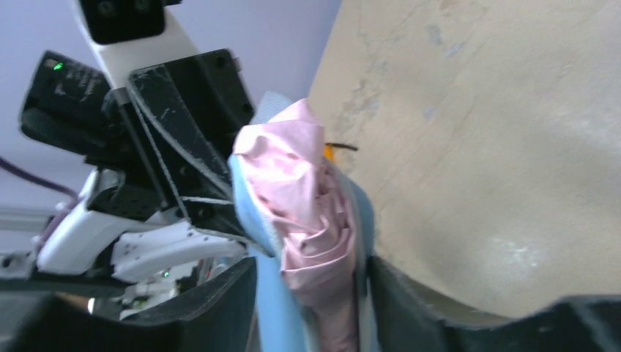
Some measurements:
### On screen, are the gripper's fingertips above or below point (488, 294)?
above

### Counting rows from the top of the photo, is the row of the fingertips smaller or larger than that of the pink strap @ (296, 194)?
larger

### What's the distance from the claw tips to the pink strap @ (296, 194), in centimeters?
~5.2 cm

